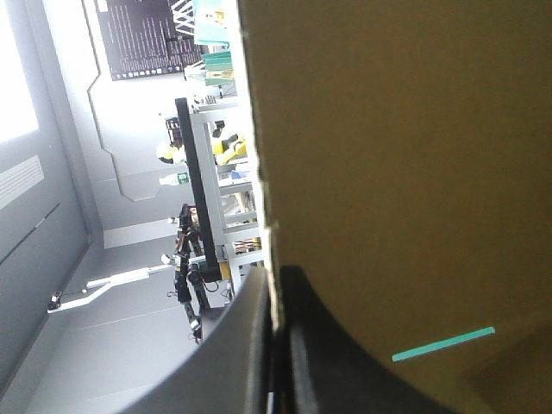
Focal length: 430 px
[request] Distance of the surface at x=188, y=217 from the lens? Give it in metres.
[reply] 2.31
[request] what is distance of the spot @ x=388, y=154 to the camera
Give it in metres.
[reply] 0.17
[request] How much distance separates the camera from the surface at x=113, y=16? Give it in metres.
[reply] 4.48
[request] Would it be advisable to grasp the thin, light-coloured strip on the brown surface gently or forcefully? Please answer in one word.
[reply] Gently
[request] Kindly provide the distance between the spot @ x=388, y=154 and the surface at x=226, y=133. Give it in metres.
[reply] 3.29
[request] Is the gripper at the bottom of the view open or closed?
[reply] It appears closed.
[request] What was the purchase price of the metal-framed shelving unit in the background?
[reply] The price of the shelving unit cannot be determined from the photo.
